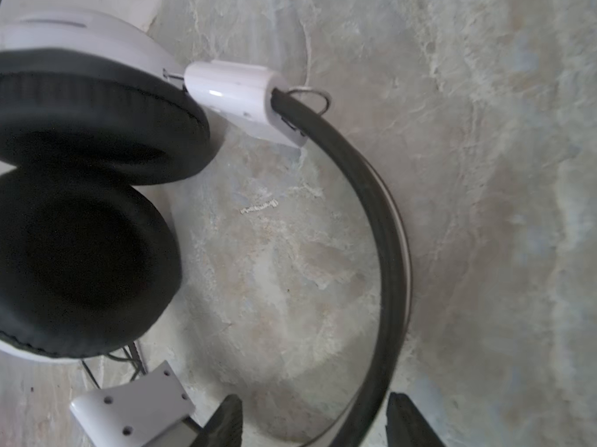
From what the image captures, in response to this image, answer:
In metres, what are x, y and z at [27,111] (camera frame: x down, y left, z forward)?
(-0.039, 0.102, 0.121)

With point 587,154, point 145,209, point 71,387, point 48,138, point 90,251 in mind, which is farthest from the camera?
point 71,387

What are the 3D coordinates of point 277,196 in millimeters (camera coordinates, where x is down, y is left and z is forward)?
(-13, 11, 161)

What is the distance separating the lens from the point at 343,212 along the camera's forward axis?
0.450ft

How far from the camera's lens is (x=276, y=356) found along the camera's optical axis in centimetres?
14.9

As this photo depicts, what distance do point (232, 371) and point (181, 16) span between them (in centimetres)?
23.3

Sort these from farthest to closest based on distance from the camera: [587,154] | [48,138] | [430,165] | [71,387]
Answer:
[71,387]
[48,138]
[430,165]
[587,154]

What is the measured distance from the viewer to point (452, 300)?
0.11 m

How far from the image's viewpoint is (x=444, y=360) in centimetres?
10.6

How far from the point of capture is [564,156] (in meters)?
0.09

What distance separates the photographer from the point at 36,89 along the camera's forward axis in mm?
118

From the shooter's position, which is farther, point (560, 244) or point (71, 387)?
point (71, 387)

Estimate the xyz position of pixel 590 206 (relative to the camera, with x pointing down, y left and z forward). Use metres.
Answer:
(-0.005, -0.091, 0.088)

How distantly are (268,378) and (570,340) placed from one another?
127 millimetres

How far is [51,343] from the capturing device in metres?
0.13

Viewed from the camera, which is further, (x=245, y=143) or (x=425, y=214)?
(x=245, y=143)

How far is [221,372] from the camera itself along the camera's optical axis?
0.560 feet

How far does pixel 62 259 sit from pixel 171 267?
0.181 ft

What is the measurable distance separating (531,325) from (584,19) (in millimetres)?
95

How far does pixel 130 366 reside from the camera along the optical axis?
224mm

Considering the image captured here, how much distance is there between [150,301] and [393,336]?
0.464 feet

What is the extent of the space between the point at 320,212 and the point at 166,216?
0.417 ft
